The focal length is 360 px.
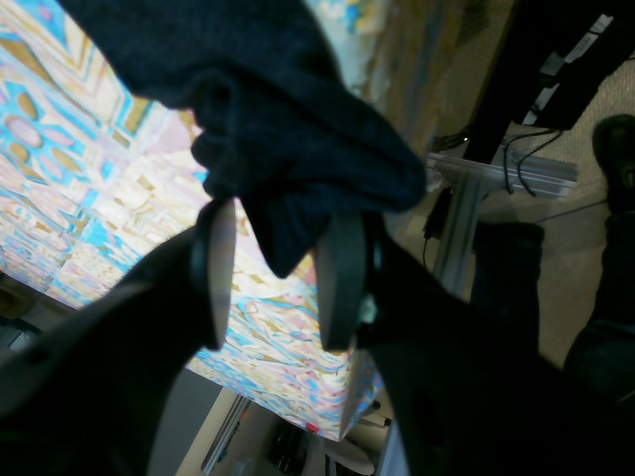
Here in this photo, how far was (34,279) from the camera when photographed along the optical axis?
563 mm

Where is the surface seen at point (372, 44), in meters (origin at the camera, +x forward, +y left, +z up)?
(0.074, -0.011, 0.039)

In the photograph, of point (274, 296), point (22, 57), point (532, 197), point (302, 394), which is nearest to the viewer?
point (22, 57)

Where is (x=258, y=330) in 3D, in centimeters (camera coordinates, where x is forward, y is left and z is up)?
(25.0, 4.2, -6.6)

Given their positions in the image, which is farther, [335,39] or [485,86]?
[485,86]

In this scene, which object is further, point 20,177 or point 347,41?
point 20,177

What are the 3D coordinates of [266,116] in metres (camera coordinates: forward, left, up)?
(0.077, 0.011, 0.026)

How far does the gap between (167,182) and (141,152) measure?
0.049 ft

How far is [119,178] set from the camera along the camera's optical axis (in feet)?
0.505

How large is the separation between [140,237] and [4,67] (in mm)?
100

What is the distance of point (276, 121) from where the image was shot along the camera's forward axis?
77mm

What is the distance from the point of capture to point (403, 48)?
0.085 metres

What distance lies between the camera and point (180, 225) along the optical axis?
16.5 centimetres

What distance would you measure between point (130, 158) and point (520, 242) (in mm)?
1147

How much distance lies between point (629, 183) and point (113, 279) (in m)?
1.018

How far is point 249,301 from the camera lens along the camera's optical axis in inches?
8.28

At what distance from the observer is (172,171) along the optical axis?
0.436 ft

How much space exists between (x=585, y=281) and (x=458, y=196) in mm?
582

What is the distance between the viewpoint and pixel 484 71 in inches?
31.96

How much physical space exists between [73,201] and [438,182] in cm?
101.6

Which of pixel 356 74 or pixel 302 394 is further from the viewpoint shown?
pixel 302 394

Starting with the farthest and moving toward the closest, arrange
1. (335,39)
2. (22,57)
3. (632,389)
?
(632,389) > (22,57) > (335,39)

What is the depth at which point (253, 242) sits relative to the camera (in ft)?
0.484
